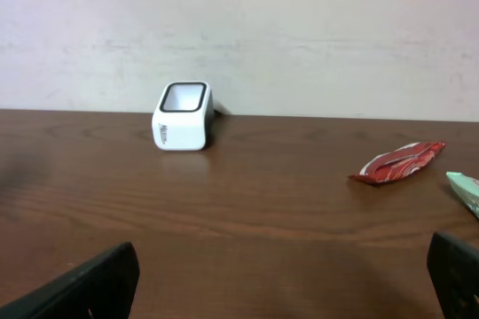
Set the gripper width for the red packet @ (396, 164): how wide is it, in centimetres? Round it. Width-wise, the red packet @ (396, 164) comes in at 4 centimetres.
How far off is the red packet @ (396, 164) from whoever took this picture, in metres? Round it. The camera sees the red packet @ (396, 164) at a depth of 0.40 metres.
